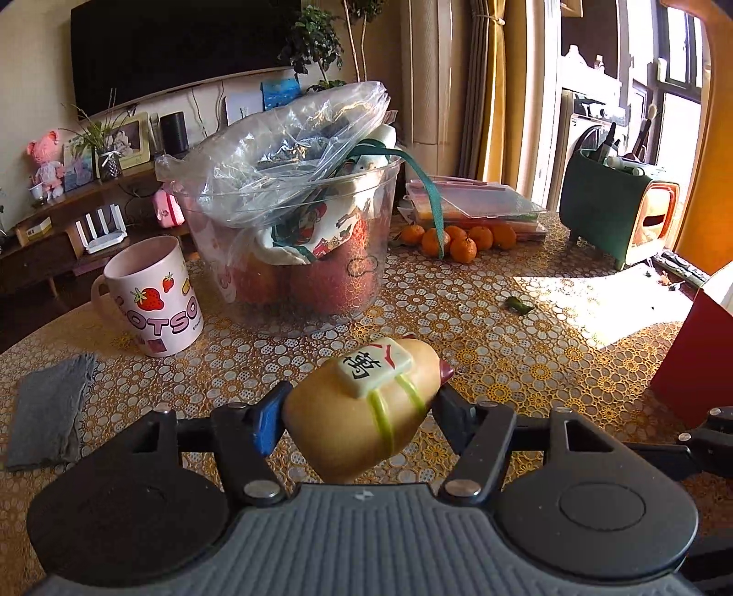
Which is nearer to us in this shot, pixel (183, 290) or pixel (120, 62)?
Pixel (183, 290)
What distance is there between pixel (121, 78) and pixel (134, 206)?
Around 26.8 inches
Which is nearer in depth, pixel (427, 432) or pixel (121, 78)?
Pixel (427, 432)
